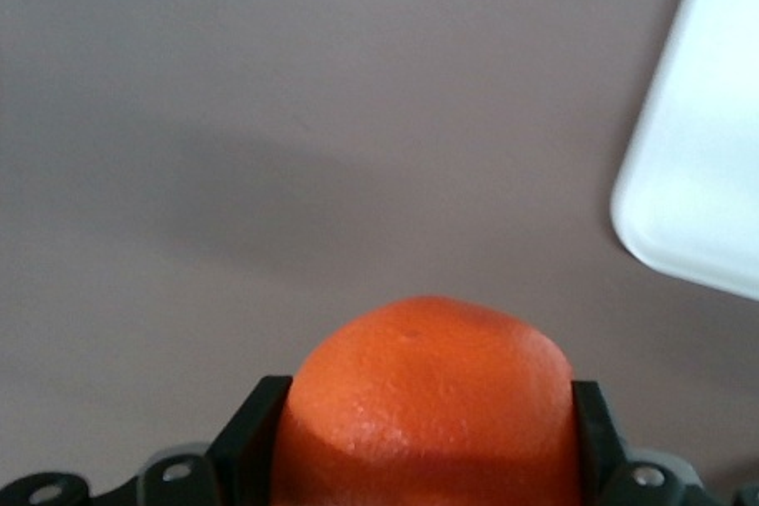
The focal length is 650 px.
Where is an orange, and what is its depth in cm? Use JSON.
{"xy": [426, 448], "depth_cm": 12.1}
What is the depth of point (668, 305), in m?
0.356
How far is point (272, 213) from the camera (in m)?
0.364
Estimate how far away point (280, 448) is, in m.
0.136
